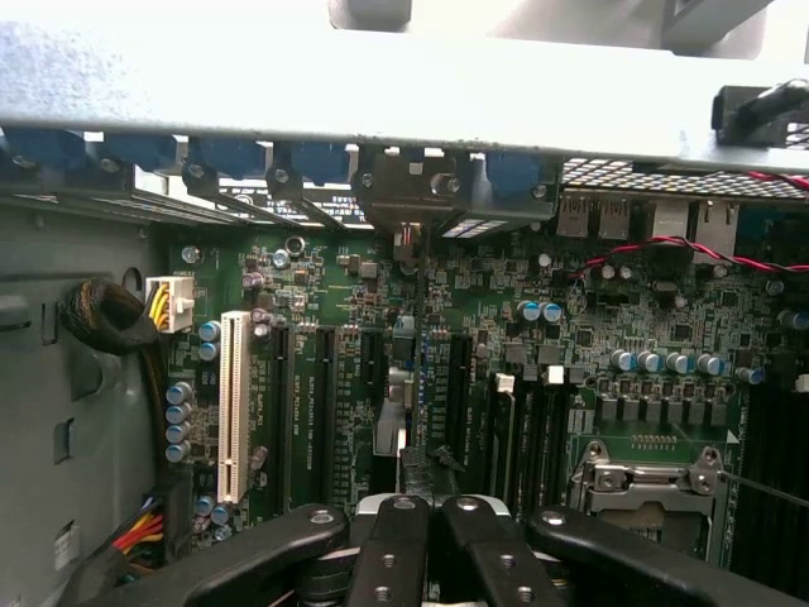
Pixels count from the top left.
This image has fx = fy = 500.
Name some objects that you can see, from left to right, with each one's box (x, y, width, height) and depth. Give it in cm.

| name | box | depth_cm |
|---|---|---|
| black cable bundle | [59, 278, 99, 77] | 17.1 |
| white power connector | [145, 276, 50, 58] | 21.5 |
| green computer motherboard | [171, 228, 619, 337] | 22.9 |

